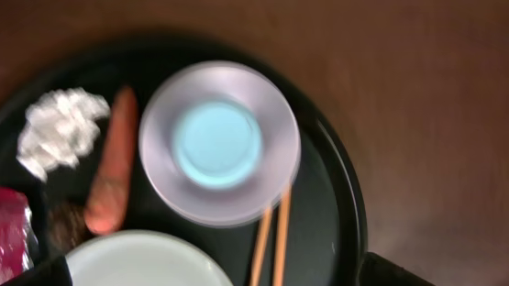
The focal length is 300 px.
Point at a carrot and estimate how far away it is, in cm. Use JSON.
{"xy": [110, 187], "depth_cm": 24.7}
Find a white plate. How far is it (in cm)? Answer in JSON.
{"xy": [151, 285], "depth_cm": 26.4}
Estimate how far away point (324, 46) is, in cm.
28.1
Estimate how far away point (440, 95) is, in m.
0.286
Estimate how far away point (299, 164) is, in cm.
27.6
